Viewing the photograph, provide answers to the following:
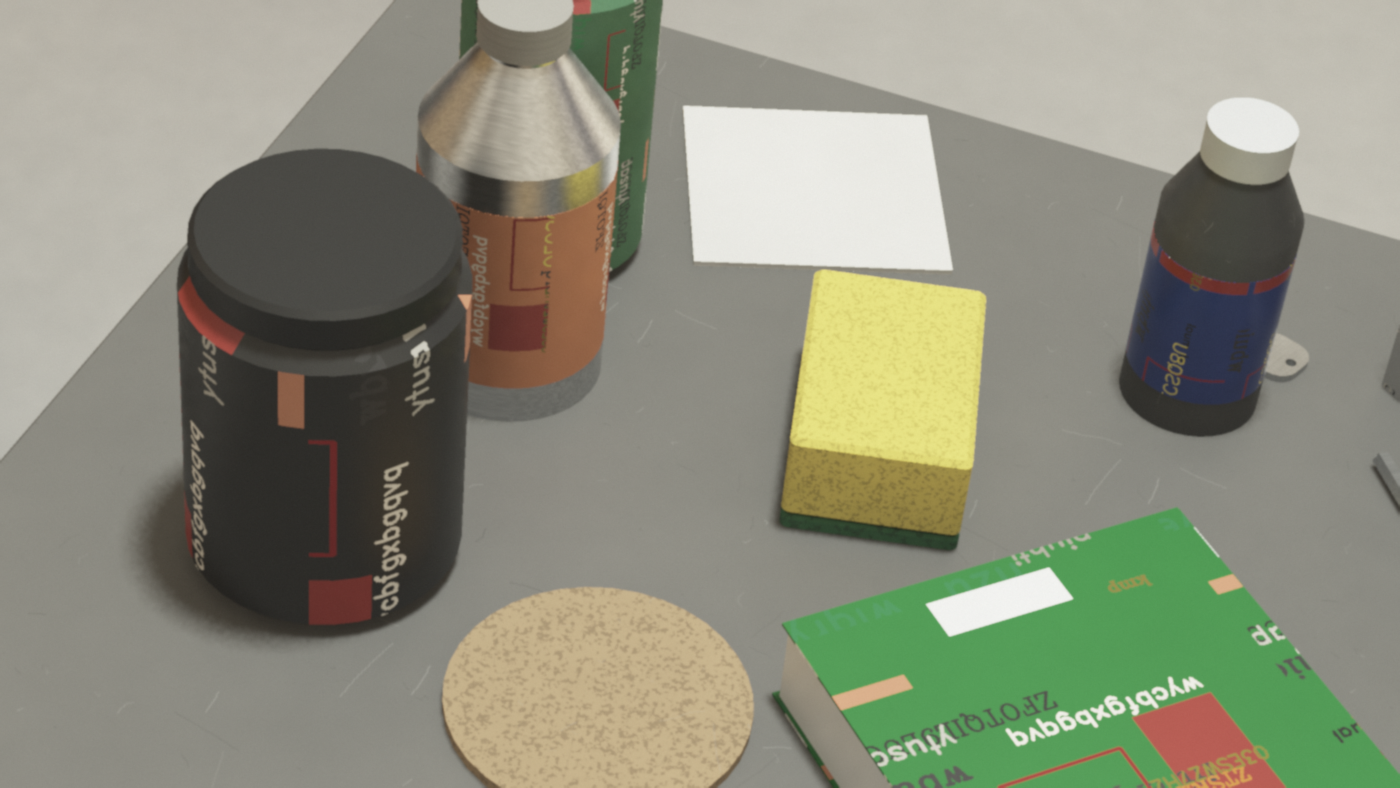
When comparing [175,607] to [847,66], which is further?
[847,66]

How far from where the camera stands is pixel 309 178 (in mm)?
938

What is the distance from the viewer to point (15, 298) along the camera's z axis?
2.401m

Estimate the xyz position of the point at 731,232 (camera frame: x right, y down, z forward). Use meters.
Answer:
(0.011, -0.059, 1.139)

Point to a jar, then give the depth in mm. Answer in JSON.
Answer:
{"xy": [324, 385], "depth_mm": 904}

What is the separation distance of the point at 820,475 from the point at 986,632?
0.287 ft

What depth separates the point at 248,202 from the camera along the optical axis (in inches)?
36.49

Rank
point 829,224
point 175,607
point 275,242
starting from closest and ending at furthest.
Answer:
point 275,242 → point 175,607 → point 829,224

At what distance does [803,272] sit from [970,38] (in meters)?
1.678

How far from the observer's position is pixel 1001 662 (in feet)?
3.098

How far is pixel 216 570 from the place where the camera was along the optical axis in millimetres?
971

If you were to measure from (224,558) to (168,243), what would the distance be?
5.040 feet

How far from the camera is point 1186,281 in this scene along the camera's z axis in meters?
1.039

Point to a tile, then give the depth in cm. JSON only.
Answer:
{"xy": [814, 191], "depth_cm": 116.2}

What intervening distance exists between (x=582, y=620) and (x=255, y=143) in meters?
1.647

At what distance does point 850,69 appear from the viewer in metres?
2.721

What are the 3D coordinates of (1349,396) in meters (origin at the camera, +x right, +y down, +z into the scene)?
(0.229, 0.001, 1.102)

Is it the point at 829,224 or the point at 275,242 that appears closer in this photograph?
the point at 275,242

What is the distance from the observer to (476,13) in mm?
1046
